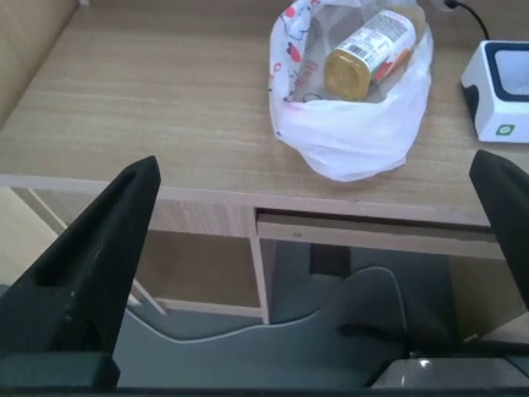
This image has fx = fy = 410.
Q: Can you estimate how wide the bottle actually is? Use m. Tell me briefly.
A: Just about 0.066 m.
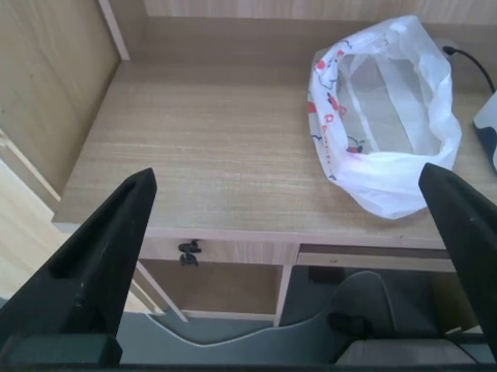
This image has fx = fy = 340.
Q: Can you estimate how wide the bag actually is? Use m. Tell me briefly.
A: Just about 0.209 m.
